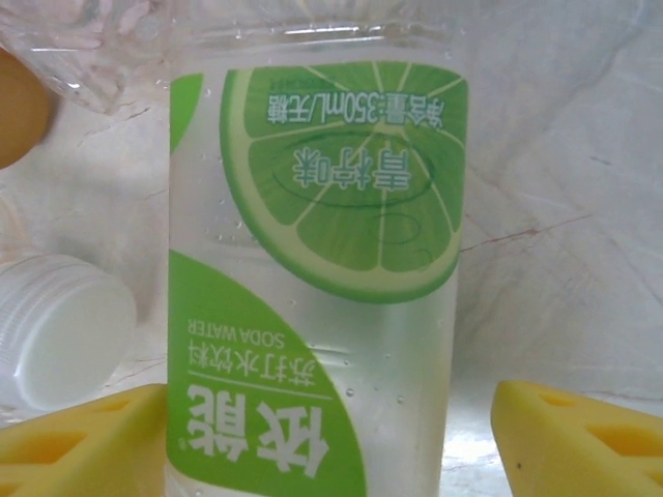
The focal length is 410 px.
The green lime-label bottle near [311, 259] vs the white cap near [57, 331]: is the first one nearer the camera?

yes

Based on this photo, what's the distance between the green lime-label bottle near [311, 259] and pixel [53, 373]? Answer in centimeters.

Around 8.0 cm.

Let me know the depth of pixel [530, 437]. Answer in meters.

Its depth is about 0.076 m.

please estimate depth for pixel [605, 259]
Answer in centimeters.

I'd say 10.2 cm.

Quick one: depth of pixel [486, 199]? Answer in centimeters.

About 10.8 cm.

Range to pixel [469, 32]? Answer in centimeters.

Somewhere near 10.6 cm.

